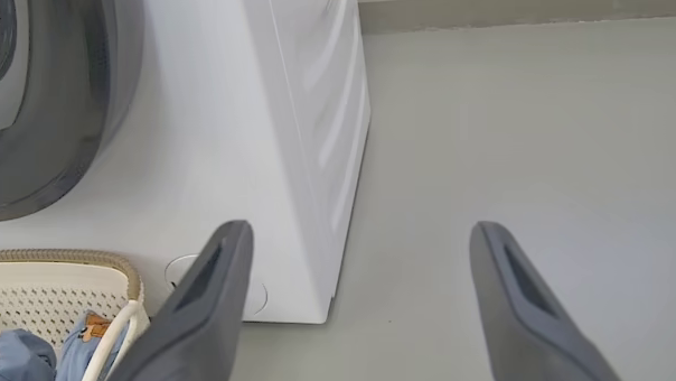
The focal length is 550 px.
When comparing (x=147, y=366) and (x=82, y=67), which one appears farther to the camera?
(x=82, y=67)

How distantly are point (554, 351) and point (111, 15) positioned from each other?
1.074 ft

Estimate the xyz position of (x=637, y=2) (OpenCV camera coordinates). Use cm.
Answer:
(57.9, -36.0, 103.3)

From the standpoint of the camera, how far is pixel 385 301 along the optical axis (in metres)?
0.621

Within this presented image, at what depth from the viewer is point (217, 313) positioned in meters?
0.084

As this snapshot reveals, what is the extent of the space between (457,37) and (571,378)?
3.625 ft

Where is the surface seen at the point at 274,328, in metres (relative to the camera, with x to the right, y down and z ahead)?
(-0.067, 0.149, 0.617)

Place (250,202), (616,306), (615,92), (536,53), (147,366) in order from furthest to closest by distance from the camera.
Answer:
(536,53) > (615,92) > (616,306) > (250,202) > (147,366)

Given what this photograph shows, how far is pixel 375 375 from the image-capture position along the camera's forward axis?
1.824ft

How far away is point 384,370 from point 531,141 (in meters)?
0.421

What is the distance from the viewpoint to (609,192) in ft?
2.300

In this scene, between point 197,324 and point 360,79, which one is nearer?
point 197,324

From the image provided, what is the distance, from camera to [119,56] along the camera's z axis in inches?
13.74

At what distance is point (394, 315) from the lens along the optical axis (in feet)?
1.993

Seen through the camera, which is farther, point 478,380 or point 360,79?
point 360,79

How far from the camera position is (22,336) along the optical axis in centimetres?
53.0

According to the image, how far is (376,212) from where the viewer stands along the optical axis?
0.735 m

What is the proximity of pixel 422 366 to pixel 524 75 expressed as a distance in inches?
23.40

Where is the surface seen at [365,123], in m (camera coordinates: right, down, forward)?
(0.044, -0.101, 0.844)

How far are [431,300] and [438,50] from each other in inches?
23.86

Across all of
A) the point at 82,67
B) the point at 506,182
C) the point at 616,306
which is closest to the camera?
the point at 82,67

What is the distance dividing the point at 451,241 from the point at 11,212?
0.463m

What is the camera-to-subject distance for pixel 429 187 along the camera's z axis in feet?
2.497
